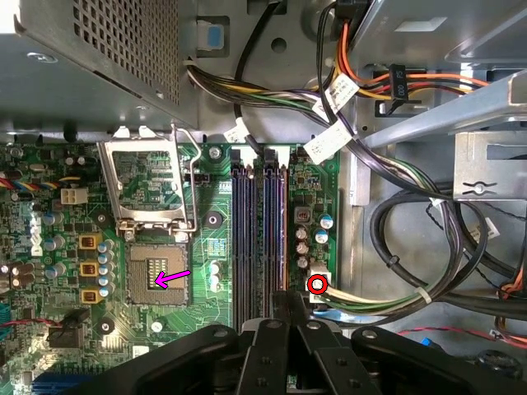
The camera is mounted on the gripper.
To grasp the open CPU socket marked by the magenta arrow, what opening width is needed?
About 1.6 in.
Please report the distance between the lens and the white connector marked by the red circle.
About 7.5 in.
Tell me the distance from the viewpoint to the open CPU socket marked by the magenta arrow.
About 8.6 in.
